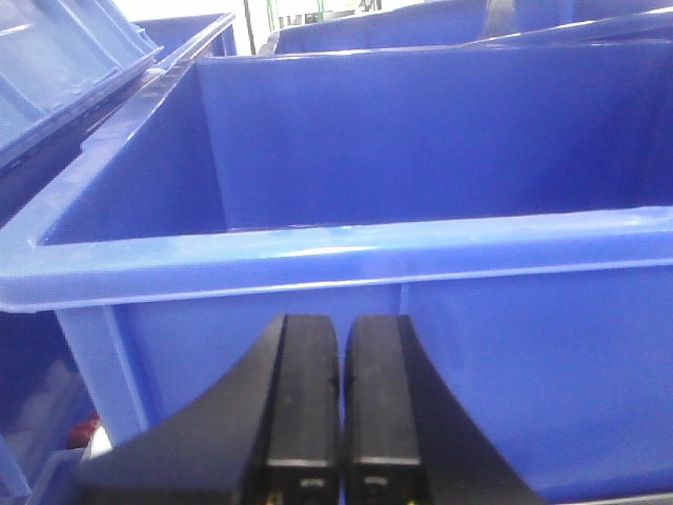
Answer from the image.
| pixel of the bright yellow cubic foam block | not in frame |
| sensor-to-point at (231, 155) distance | 19.3 inches |
